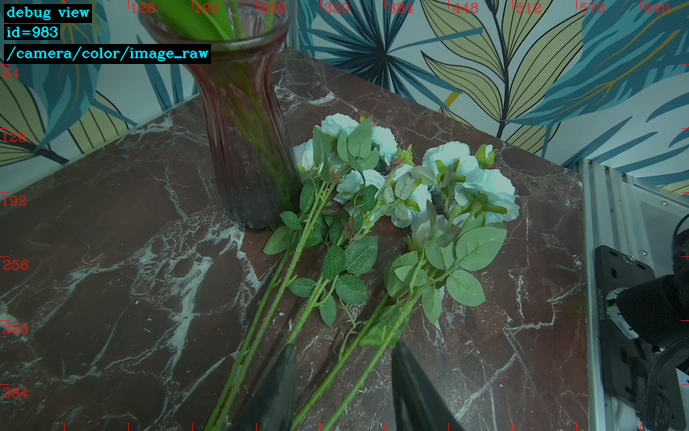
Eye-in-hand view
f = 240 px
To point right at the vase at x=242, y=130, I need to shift 97 mm to the left and 51 mm up.
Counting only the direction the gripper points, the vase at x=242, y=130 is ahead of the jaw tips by 179 mm.
